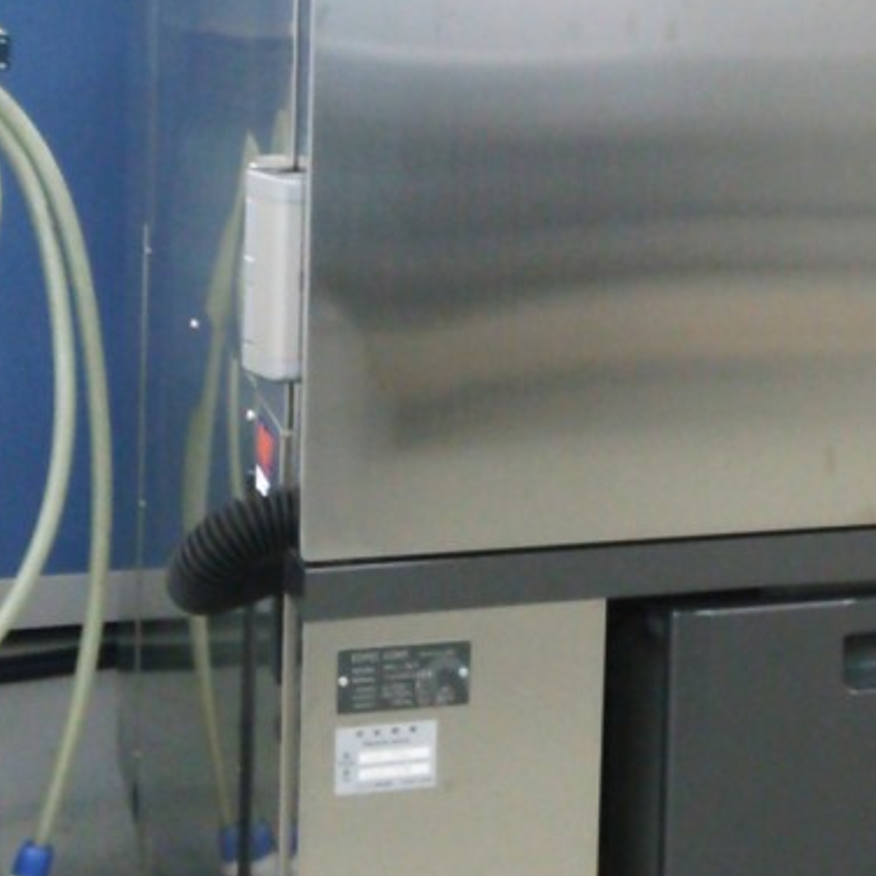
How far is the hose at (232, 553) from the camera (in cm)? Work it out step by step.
Opposite edges: (168, 567), (296, 567)
True span ~ 8.2 cm
Span in pixels = 296 - 168 = 128 px
Focal length ~ 2570 px
Depth = focal length * true span / span in pixels = 2570 * 8.2 / 128 = 164.6 cm
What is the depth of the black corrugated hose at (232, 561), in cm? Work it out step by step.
Opposite edges: (170, 561), (296, 561)
True span ~ 8.1 cm
Span in pixels = 296 - 170 = 126 px
Depth = focal length * true span / span in pixels = 2570 * 8.1 / 126 = 165.2 cm
